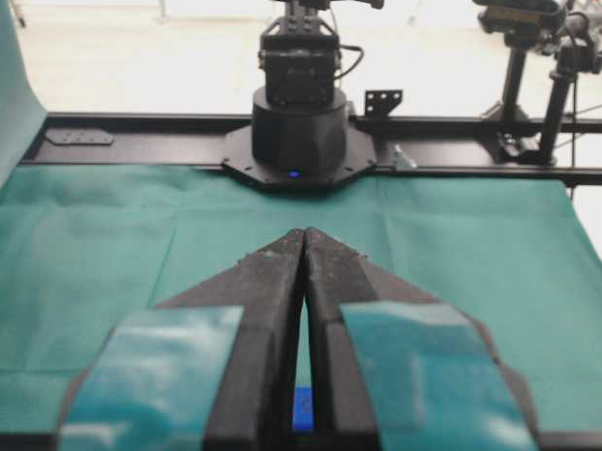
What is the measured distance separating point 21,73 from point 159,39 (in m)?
2.93

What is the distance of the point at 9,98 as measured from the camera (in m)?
0.82

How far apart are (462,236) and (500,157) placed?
22.4 centimetres

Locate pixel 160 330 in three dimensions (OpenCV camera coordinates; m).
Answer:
(-0.016, 0.012, 0.071)

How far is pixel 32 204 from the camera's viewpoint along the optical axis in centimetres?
71.8

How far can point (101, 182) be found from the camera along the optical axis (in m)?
0.75

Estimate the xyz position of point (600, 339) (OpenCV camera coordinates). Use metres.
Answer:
(0.045, 0.017, 0.093)

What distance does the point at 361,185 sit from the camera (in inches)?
30.16

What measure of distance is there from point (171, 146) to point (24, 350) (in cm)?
80.5

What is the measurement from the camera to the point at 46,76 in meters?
3.09

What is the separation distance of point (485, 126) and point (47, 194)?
2.024ft

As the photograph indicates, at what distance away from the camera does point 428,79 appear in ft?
10.18

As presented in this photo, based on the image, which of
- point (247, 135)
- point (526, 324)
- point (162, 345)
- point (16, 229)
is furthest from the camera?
point (247, 135)

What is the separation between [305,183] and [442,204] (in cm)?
16.6

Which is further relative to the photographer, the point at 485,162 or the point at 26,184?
the point at 485,162

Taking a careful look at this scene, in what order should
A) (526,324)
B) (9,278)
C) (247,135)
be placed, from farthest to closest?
1. (247,135)
2. (9,278)
3. (526,324)

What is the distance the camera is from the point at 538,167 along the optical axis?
800 millimetres

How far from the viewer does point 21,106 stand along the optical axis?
857mm

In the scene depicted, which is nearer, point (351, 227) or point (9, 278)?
point (9, 278)

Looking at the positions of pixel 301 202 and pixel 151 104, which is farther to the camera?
pixel 151 104

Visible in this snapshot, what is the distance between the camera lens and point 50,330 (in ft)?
0.30

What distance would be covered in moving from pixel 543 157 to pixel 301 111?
1.159 ft

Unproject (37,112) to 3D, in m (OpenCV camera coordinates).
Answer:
(-0.385, -0.165, 0.891)
